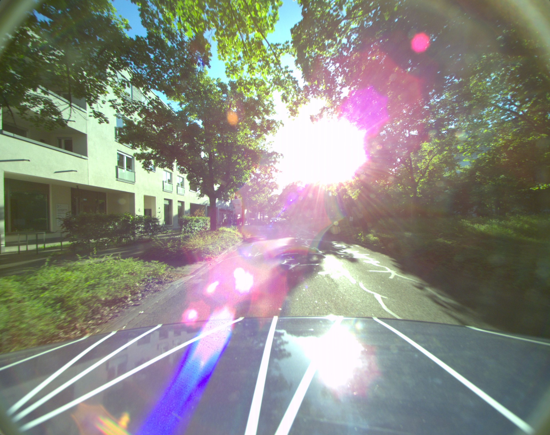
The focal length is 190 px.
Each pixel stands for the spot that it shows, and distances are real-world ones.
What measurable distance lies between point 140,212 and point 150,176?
3.67 meters

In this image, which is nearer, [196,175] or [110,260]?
[110,260]

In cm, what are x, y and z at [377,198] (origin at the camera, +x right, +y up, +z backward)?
(1520, 322, -2895)

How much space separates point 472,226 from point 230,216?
4368cm

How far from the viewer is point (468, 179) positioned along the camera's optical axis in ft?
82.9

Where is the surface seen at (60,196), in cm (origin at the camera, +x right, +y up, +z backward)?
(-1421, 154, -1273)

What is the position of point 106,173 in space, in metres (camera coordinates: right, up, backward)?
(-11.93, 3.21, -13.58)

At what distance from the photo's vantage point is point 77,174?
458 inches

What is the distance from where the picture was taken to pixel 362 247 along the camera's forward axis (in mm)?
10533

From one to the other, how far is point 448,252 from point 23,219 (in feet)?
78.2

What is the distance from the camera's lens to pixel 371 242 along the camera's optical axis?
10065 millimetres

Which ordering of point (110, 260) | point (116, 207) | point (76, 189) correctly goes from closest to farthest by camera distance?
1. point (110, 260)
2. point (76, 189)
3. point (116, 207)

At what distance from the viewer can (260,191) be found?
2371 centimetres

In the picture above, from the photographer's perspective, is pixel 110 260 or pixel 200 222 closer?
pixel 110 260

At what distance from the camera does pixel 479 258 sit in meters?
5.18

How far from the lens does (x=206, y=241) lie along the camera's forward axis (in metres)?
9.22

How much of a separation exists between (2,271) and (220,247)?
21.1ft

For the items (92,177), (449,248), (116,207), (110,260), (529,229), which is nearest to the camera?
(449,248)

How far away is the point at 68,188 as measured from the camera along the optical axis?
43.3 feet

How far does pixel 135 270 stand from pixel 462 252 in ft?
29.5

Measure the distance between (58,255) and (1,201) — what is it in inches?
156

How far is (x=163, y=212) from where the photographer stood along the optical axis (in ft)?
66.1
